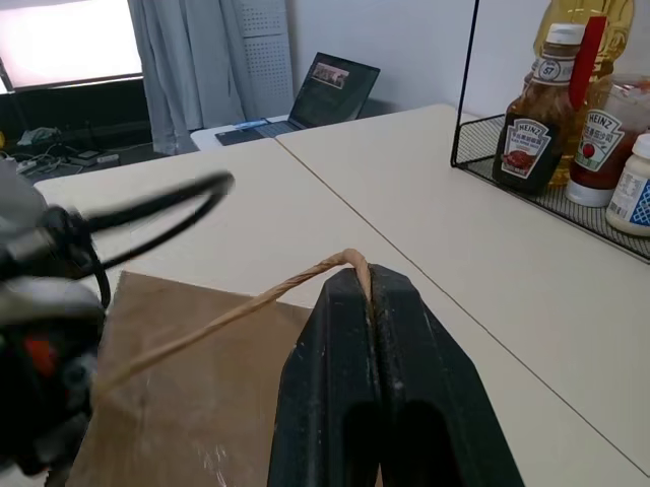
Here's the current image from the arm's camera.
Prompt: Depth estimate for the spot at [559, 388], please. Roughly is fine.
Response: It's 281 millimeters away.

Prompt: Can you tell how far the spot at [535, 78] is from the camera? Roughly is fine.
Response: Looks like 457 millimeters.

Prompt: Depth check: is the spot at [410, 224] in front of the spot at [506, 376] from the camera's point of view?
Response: No.

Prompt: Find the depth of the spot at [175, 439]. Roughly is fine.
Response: Depth: 124 millimeters.

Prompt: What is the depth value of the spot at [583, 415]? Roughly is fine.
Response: Around 264 millimeters.

